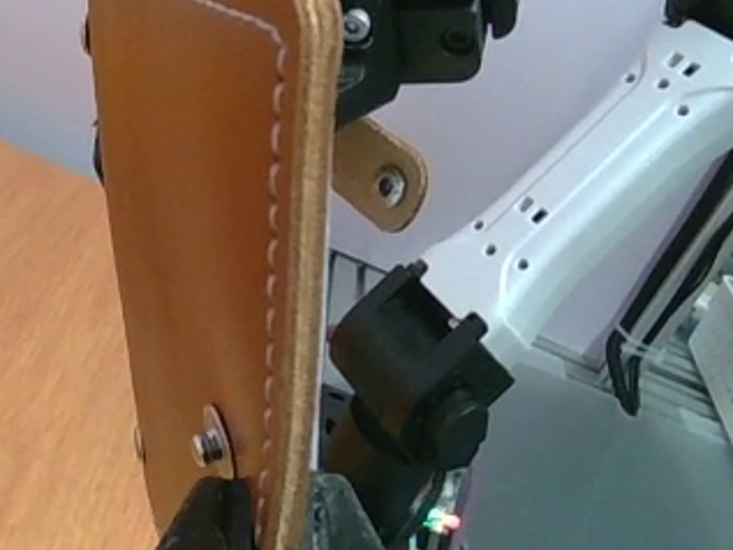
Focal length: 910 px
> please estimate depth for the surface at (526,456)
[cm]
About 68.9 centimeters
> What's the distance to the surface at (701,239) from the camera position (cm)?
About 78.8 centimeters
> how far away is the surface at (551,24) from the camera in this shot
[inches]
About 28.5 inches
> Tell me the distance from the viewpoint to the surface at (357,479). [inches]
About 20.1 inches
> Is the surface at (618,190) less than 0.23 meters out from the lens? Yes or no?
No
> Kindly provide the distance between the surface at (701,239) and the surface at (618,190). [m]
About 0.365 meters
